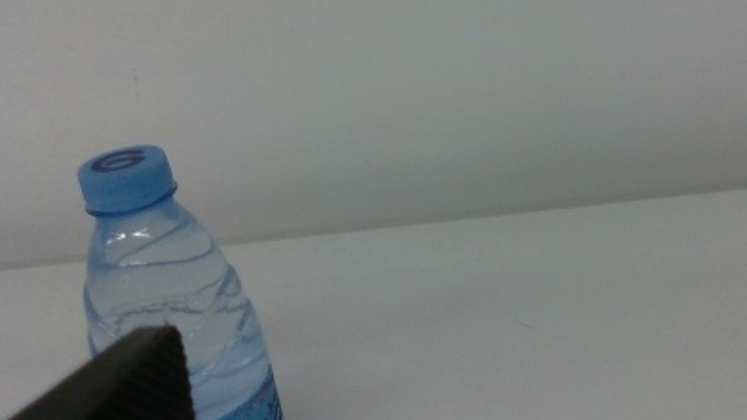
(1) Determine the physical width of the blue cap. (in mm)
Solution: 34
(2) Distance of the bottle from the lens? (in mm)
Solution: 326
